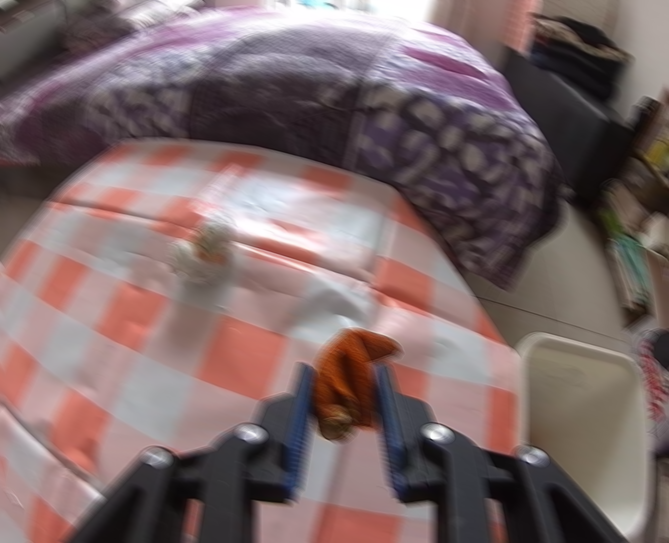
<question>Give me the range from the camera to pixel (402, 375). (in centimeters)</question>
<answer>22.1</answer>
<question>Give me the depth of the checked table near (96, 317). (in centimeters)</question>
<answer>22.2</answer>
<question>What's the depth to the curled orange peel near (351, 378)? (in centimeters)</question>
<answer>10.3</answer>
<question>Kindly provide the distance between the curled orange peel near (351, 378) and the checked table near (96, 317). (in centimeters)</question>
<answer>25.1</answer>
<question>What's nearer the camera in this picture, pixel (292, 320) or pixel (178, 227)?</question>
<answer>pixel (292, 320)</answer>
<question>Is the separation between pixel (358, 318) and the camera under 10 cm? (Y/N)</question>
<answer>N</answer>
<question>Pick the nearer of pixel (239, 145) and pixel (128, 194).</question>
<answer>pixel (128, 194)</answer>
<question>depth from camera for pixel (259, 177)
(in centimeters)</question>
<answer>34.5</answer>
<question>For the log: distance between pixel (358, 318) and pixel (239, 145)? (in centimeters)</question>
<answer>29.8</answer>
